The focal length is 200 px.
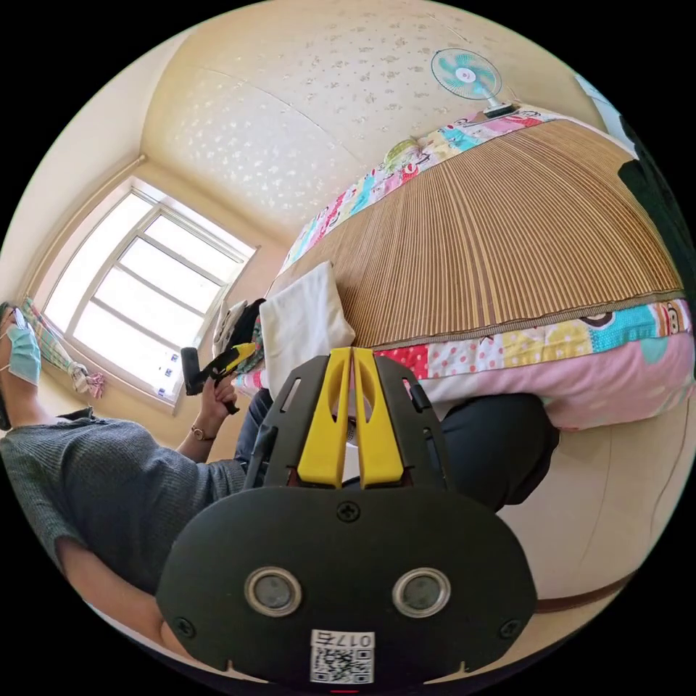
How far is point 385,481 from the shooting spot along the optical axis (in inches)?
2.27

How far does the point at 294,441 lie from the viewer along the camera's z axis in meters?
0.068

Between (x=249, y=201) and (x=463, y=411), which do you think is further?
(x=249, y=201)

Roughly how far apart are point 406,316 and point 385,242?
315 millimetres

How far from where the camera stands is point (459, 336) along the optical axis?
0.252m

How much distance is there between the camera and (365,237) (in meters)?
0.649

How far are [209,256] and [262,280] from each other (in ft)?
2.179

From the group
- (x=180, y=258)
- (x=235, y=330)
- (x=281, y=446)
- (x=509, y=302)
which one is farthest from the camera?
(x=180, y=258)

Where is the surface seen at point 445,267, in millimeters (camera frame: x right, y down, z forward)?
(180, -157, 322)

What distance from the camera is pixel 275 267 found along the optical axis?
76.58 inches

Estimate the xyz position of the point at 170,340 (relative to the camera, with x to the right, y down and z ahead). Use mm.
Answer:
(-1603, -131, 1436)

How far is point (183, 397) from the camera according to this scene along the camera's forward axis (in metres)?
1.385

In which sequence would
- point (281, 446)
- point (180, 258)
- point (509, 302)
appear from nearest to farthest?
point (281, 446)
point (509, 302)
point (180, 258)

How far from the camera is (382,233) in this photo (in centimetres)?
56.9

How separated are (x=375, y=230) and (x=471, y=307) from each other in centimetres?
51.4

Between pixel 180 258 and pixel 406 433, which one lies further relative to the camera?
pixel 180 258

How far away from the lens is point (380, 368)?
10.3 centimetres

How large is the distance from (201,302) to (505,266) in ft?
7.285

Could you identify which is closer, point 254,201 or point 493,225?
point 493,225

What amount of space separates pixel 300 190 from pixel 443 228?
5.395 ft

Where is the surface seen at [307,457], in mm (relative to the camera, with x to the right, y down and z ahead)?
(-13, 35, 63)

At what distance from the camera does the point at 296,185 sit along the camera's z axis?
1.352 metres

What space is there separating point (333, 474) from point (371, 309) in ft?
1.284
